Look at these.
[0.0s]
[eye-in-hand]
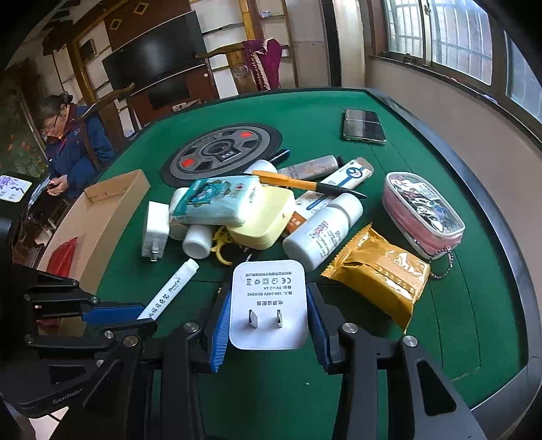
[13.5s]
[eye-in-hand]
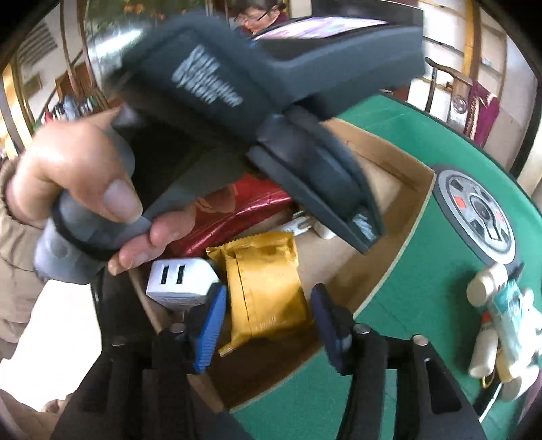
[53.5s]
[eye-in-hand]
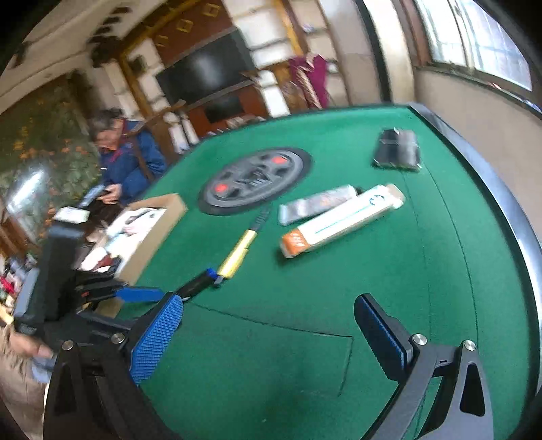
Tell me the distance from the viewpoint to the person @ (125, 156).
87.6 centimeters.
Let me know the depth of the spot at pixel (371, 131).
37.8 centimeters.
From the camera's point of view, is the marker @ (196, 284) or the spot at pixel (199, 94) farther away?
The spot at pixel (199, 94).
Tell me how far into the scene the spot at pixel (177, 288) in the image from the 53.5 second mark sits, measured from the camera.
23.3 centimeters.
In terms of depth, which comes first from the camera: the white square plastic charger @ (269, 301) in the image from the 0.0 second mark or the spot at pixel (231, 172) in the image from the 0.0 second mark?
The white square plastic charger @ (269, 301) in the image from the 0.0 second mark.
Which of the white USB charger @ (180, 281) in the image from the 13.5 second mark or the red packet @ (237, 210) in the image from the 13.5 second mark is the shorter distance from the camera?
The white USB charger.
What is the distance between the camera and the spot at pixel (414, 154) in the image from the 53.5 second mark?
25.7 centimeters.
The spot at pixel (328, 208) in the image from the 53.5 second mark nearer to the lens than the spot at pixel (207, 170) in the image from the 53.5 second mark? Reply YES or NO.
YES.
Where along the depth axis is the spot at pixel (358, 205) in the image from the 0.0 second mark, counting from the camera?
17.7 centimeters.
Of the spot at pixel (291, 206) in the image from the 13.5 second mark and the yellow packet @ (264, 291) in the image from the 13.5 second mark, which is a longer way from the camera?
The spot at pixel (291, 206) in the image from the 13.5 second mark.
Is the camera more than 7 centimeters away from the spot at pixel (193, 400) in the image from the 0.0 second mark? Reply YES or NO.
NO.
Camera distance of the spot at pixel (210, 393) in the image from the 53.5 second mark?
13.1 centimeters.
